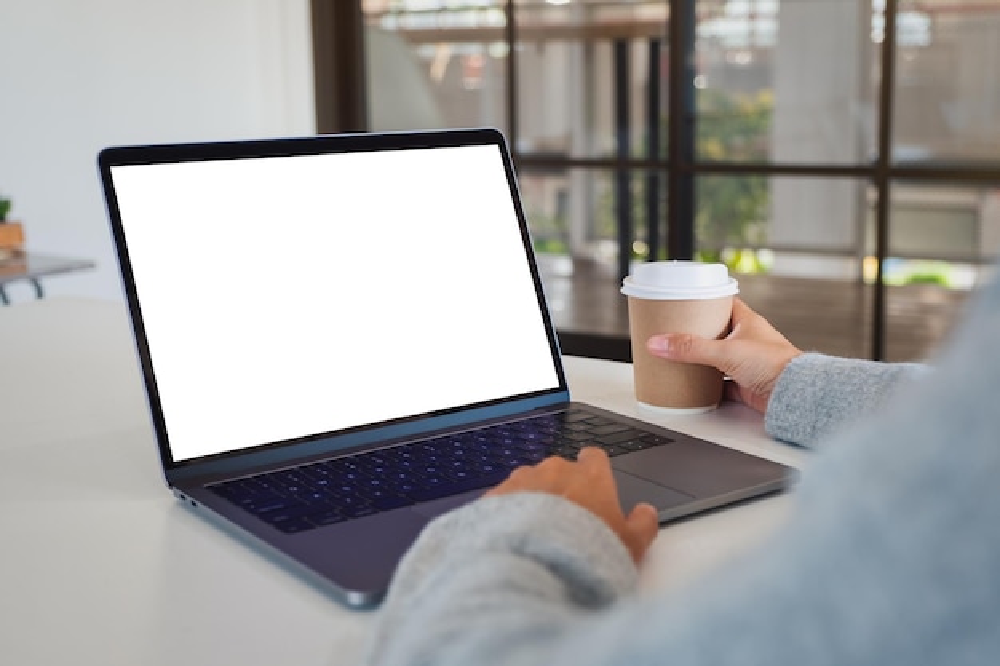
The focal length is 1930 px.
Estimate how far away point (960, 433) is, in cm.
65.0
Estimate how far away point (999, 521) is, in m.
0.65
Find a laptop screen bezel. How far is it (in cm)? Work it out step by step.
Position in the image: (341, 435)
Opposite edges: (114, 233), (564, 377)
Size in the image = √((564 - 114)² + (377 - 233)²) = 472 px
Physical size ≈ 27.2 cm
Depth = focal length · physical size / size in the image = 1930 · 27.2 / 472 = 111.2 cm
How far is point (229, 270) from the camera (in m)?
1.09
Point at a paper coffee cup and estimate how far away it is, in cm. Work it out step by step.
Position in the image: (678, 313)
Opposite edges: (673, 412), (681, 262)
Size in the image = √((681 - 673)² + (412 - 262)²) = 150 px
Physical size ≈ 9.3 cm
Depth = focal length · physical size / size in the image = 1930 · 9.3 / 150 = 119.7 cm
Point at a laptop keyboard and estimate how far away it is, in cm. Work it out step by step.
Position in the image: (424, 470)
Opposite edges: (216, 492), (666, 438)
Size in the image = √((666 - 216)² + (492 - 438)²) = 453 px
Physical size ≈ 24.4 cm
Depth = focal length · physical size / size in the image = 1930 · 24.4 / 453 = 104.0 cm
